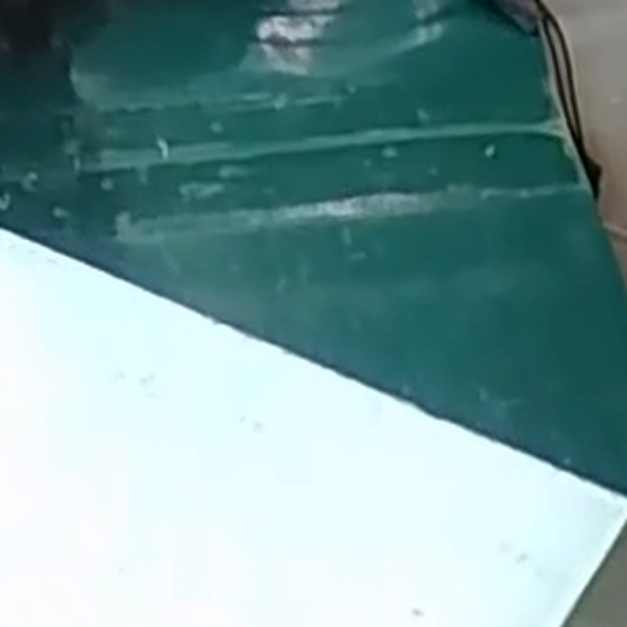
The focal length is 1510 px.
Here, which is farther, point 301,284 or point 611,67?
point 611,67

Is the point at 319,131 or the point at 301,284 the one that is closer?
the point at 301,284

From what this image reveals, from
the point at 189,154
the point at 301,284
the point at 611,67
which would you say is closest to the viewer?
the point at 301,284

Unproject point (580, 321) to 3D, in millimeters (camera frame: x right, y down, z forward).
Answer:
(58, 2, 326)

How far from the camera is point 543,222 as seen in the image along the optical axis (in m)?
0.349

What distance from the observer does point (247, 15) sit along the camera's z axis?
1.322 ft

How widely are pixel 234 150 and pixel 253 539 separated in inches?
5.73

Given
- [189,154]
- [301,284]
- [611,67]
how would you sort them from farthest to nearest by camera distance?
[611,67] > [189,154] > [301,284]

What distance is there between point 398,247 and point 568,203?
0.043 m

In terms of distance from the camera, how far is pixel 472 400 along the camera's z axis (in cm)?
30.9

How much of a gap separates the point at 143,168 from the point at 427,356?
0.302 ft

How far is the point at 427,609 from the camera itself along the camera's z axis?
0.772 ft

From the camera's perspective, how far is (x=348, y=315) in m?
0.329

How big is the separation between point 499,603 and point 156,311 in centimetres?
9.0

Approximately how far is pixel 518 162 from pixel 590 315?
0.174ft

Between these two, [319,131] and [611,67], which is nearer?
[319,131]

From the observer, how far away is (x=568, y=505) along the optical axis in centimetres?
24.6

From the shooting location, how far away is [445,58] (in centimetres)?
39.4

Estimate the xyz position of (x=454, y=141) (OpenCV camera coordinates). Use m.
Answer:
(0.035, -0.042, 0.370)

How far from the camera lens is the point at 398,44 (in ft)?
1.301

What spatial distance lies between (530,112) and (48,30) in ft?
0.428

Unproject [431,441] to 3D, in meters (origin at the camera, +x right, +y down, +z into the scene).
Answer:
(0.020, 0.022, 0.259)

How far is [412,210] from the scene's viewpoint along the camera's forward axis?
13.80 inches
